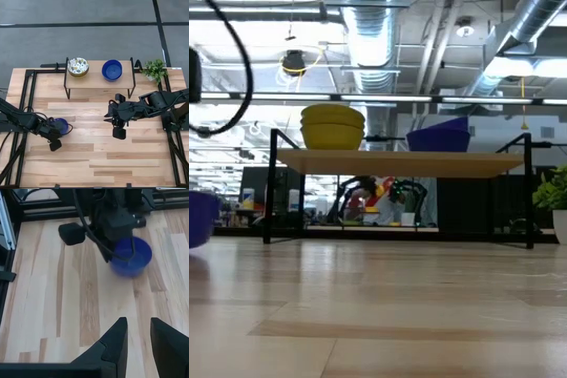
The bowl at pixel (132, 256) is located 0.38 m from the end effector's fingertips.
